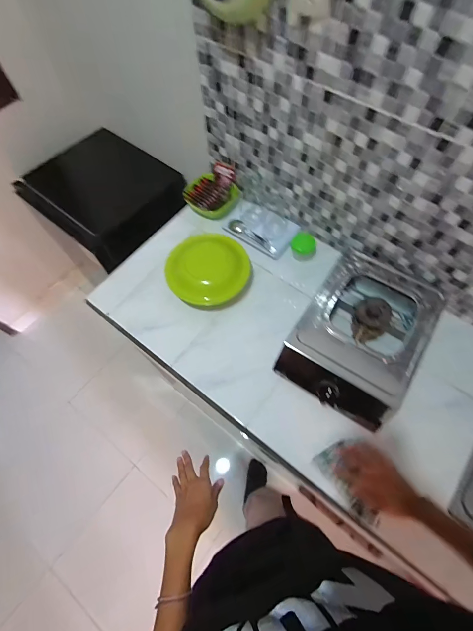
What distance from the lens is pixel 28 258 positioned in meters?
1.609

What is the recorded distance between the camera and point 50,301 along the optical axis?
1.780 m

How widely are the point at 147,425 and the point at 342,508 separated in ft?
3.736

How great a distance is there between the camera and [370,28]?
1.670 feet

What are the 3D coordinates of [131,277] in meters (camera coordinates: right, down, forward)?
(-0.312, -0.111, 0.909)

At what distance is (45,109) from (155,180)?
1.596 ft

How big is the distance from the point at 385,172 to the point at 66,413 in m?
1.763

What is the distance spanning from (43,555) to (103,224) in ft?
5.107

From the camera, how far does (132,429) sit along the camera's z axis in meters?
1.540

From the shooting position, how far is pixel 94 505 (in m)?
1.390

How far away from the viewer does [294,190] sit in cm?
87.2

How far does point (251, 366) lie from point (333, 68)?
0.660 metres

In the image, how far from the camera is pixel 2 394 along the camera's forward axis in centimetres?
169.9

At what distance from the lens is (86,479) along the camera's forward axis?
1440 mm

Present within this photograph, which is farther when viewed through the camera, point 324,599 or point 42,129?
point 42,129

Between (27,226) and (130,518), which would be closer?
(130,518)

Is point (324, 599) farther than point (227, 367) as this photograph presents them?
No

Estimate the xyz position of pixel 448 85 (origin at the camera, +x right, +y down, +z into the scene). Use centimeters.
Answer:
(34.8, -37.6, 49.4)

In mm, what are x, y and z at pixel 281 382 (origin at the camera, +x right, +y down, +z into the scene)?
(119, 175, 769)

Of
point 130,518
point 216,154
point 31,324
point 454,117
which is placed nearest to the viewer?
point 454,117

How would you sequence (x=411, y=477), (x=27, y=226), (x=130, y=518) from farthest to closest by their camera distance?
(x=27, y=226)
(x=130, y=518)
(x=411, y=477)

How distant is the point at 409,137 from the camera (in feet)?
1.909

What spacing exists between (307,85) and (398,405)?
0.704m
